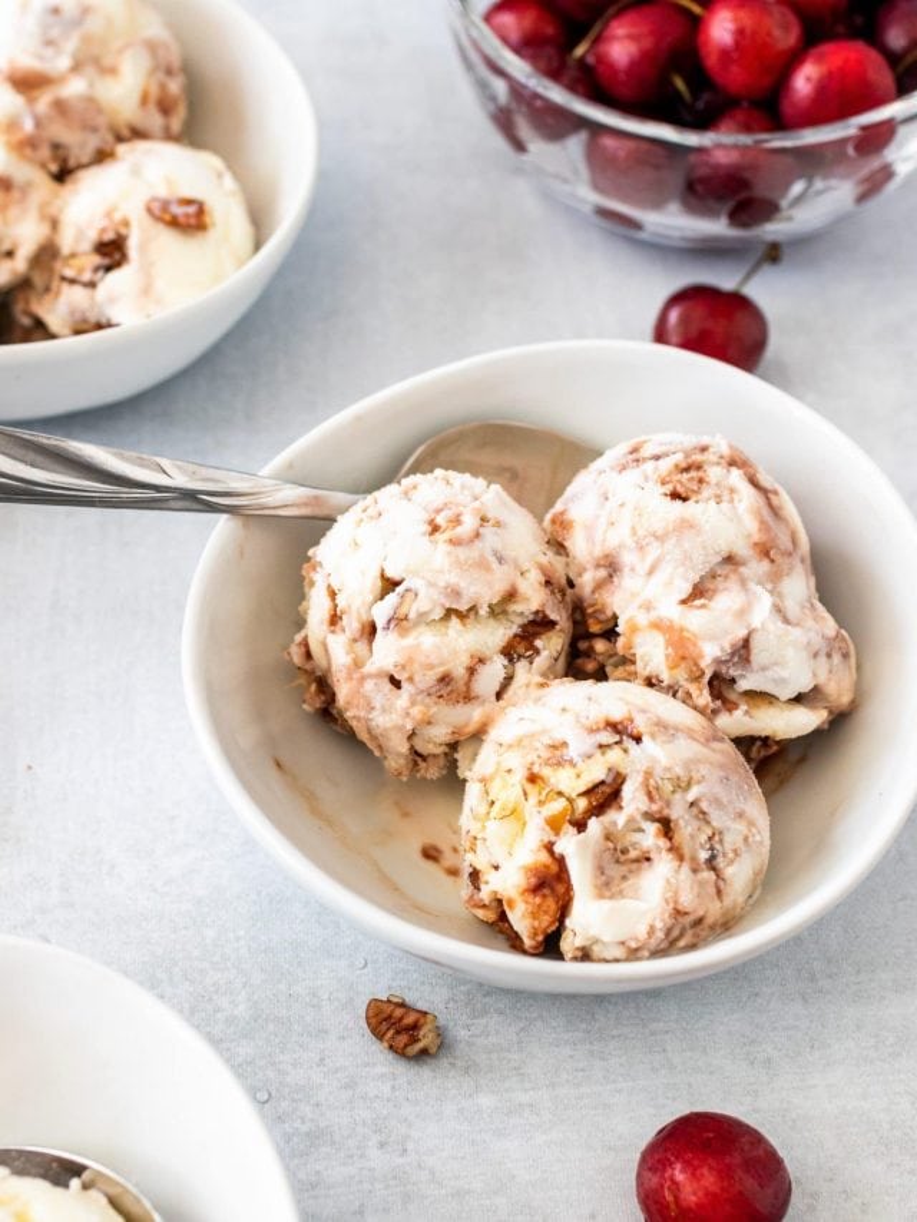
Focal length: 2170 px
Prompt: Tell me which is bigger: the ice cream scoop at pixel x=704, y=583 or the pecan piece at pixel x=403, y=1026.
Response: It's the ice cream scoop.

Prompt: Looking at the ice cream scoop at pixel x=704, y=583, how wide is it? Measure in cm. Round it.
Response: Probably around 4cm.

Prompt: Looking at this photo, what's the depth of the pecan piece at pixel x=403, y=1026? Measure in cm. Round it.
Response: Roughly 35cm from the viewpoint.

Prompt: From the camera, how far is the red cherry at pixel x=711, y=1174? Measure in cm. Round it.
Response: Approximately 32cm.

